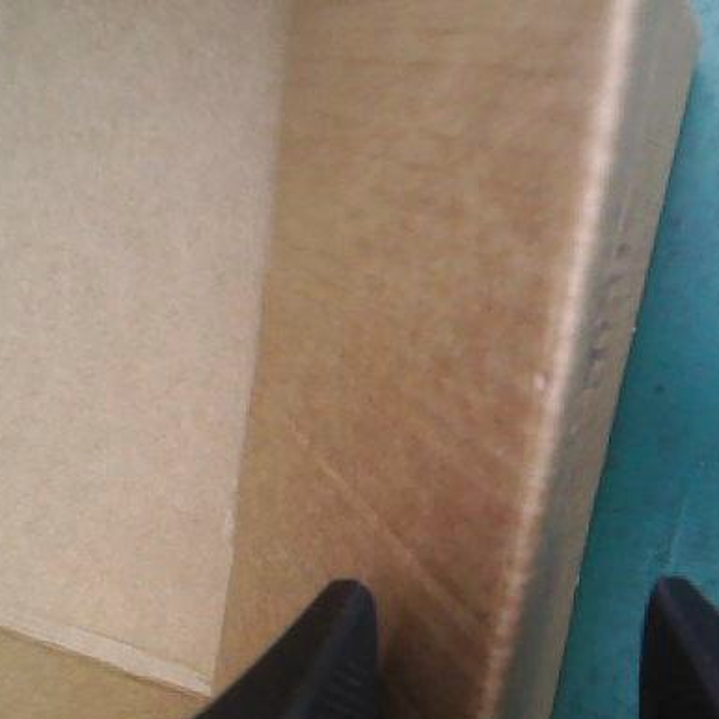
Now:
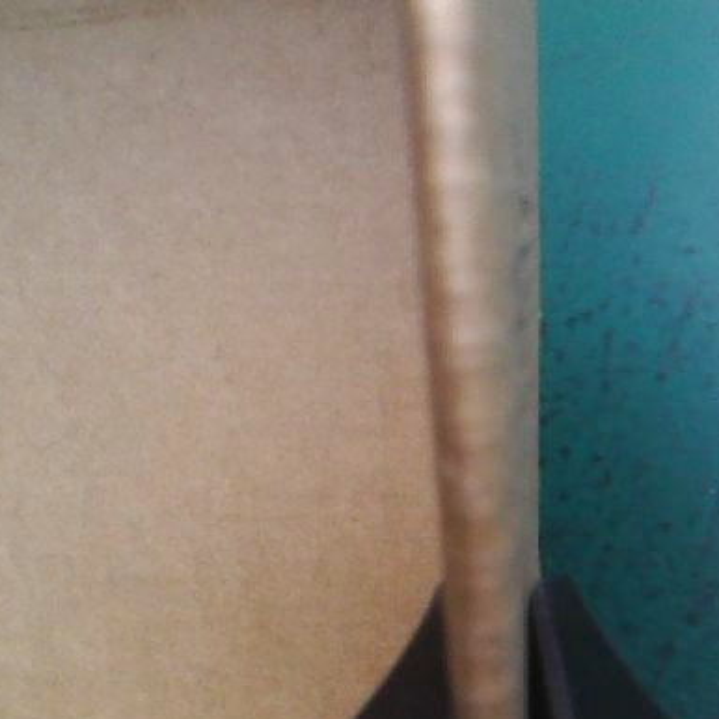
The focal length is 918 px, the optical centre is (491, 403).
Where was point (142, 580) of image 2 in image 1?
out of view
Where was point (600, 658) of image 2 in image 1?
on the gripper
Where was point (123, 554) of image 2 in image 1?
out of view
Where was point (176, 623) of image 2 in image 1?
out of view
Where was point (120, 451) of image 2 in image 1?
out of view
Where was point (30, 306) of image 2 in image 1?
out of view
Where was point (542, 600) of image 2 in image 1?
on the gripper
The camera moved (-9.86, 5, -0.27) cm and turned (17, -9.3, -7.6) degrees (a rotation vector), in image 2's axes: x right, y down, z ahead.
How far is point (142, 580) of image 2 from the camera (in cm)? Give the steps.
Same point in image 1: out of view, so can't triangulate
Estimated depth ~ 18.6 cm
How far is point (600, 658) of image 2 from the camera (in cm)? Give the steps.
Same point in image 1: it moves with the camera, so can't triangulate
Estimated depth ~ 9.6 cm
